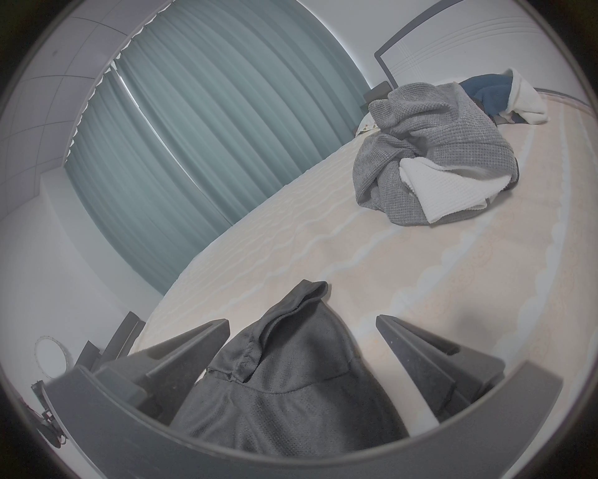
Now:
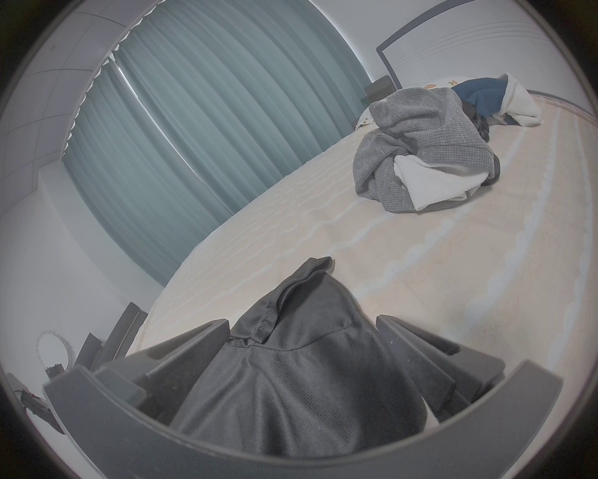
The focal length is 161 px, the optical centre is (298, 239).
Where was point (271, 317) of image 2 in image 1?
[254, 352]
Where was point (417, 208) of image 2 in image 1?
[430, 220]
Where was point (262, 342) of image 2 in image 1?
[244, 380]
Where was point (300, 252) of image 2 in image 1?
[293, 271]
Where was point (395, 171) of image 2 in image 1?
[401, 176]
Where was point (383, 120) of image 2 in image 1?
[385, 120]
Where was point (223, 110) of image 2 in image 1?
[223, 120]
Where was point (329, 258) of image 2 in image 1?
[324, 283]
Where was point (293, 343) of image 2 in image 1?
[279, 386]
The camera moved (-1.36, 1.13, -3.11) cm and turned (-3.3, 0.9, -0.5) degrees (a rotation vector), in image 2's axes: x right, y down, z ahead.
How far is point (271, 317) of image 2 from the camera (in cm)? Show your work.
Match in image 1: (254, 352)
Lens distortion: too large to triangulate
Depth ≈ 16.2 cm
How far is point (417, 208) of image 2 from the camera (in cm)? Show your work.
Match in image 1: (430, 220)
Lens distortion: too large to triangulate
Depth ≈ 15.4 cm
